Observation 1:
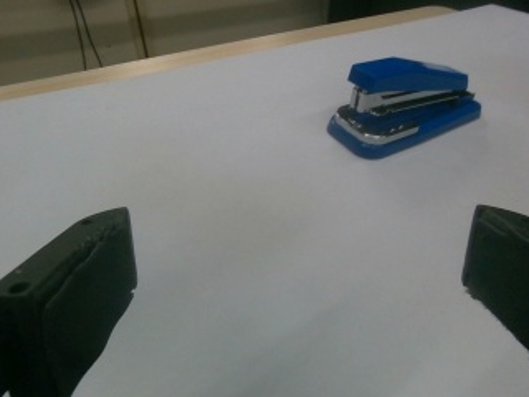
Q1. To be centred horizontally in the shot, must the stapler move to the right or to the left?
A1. Left.

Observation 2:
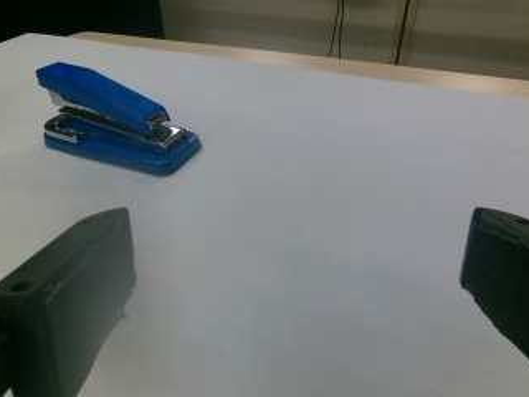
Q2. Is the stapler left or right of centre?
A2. Left.

